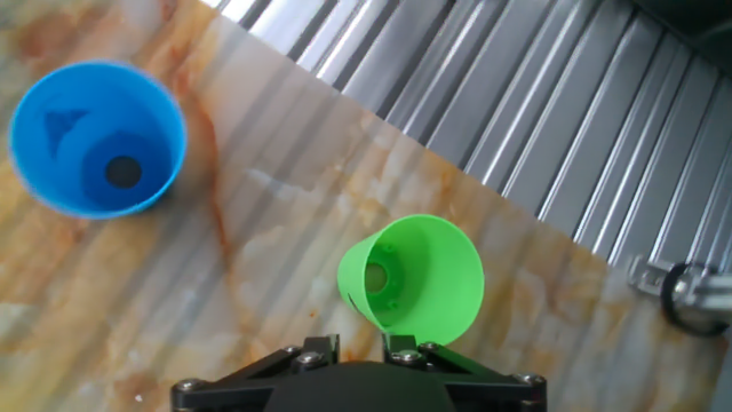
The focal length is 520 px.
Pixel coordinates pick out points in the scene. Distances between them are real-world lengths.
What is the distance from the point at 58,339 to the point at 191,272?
3.28 inches

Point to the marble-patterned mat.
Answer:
(229, 252)

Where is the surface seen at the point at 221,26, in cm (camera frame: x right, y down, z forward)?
(-10.5, -12.4, 36.9)

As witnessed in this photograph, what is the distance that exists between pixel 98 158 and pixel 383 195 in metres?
0.19

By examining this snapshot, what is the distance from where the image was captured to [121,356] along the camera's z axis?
321 millimetres

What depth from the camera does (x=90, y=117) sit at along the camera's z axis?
0.30 meters

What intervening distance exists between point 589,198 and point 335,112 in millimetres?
237

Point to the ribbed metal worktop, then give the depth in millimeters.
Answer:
(516, 93), 445 millimeters

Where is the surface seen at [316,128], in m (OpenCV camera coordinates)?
(-0.039, -0.054, 0.381)

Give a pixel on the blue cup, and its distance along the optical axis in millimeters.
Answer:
(98, 136), 324 millimeters

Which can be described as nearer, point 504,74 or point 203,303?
point 203,303

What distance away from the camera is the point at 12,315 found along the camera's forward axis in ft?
1.00

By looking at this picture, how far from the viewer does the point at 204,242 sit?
0.35 metres

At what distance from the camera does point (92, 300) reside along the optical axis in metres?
0.32

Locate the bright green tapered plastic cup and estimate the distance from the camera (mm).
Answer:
(414, 280), 375 mm

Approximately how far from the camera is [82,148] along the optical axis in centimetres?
31.9

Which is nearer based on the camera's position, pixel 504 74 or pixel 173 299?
pixel 173 299

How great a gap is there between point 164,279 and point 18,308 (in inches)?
3.20

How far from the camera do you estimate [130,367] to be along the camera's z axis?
322 mm

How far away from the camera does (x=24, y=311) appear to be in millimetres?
308

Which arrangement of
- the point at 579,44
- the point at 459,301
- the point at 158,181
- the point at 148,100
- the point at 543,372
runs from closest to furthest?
the point at 148,100, the point at 459,301, the point at 158,181, the point at 543,372, the point at 579,44
